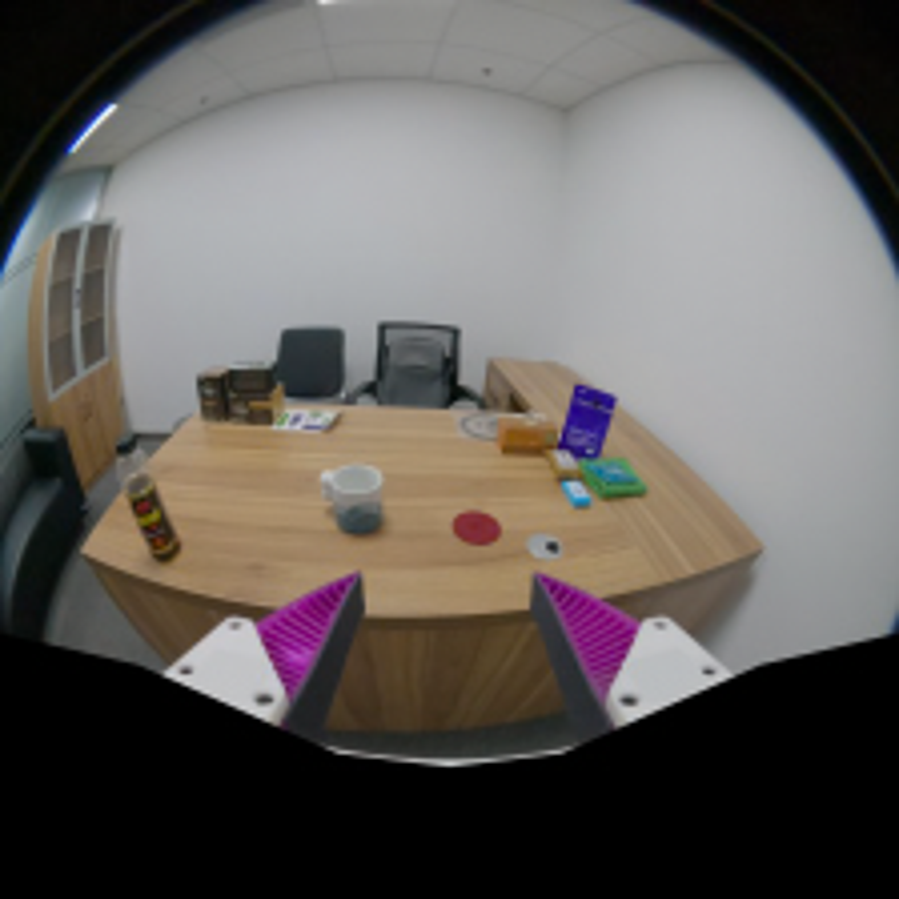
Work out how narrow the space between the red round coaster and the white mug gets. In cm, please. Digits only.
13.4
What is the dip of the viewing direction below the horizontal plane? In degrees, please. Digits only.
29
